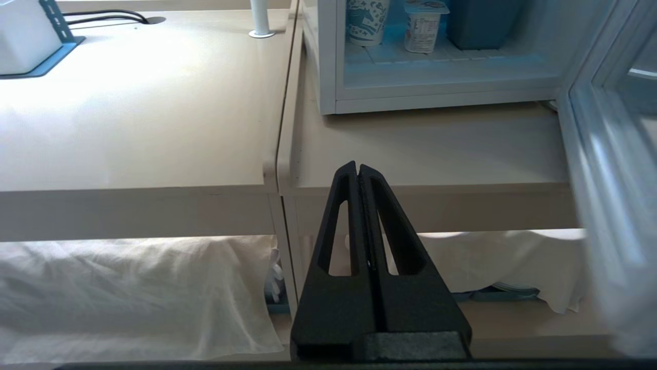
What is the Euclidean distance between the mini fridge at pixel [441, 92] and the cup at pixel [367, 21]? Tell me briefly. Just about 15.8 centimetres.
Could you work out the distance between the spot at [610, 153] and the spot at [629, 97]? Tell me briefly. About 12.3 centimetres.
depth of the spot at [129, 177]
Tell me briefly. 39.7 centimetres.
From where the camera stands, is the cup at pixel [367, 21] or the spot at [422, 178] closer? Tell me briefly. The spot at [422, 178], by the look of it.
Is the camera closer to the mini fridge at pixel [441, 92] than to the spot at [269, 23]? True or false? True.
